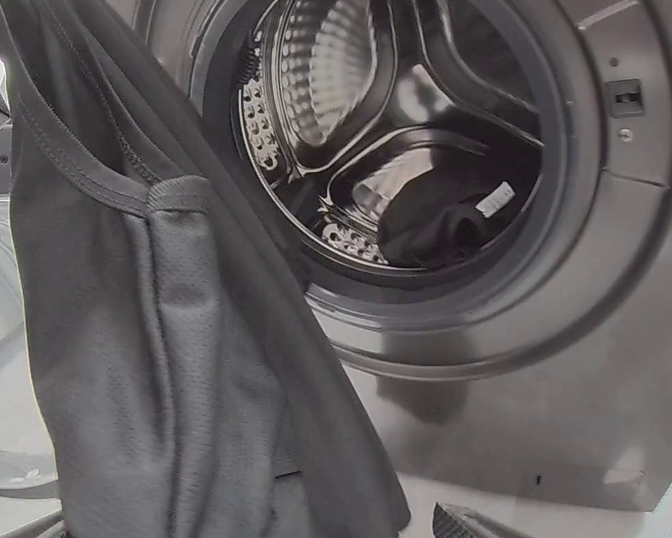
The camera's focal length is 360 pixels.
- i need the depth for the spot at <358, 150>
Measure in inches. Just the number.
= 22.6
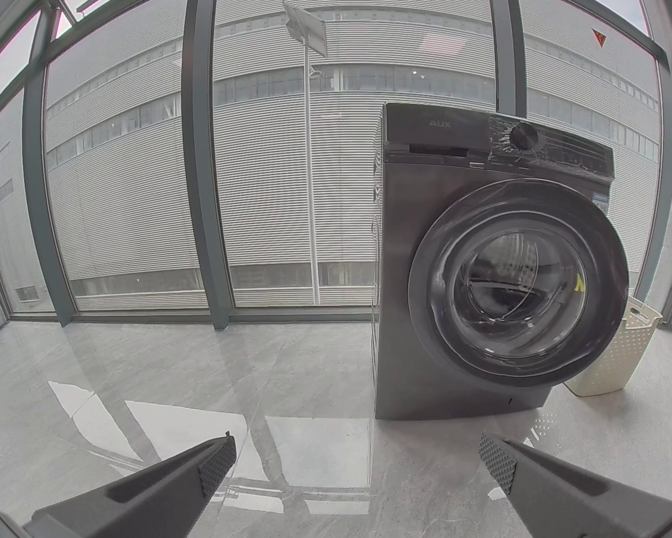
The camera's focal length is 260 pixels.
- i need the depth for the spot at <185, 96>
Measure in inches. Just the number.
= 39.3
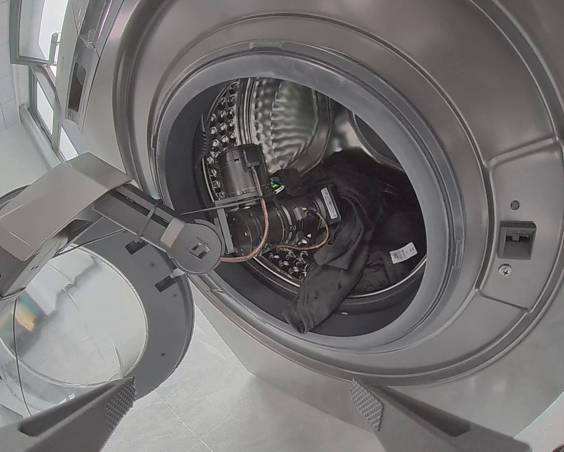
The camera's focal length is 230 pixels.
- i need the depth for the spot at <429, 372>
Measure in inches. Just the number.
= 7.5
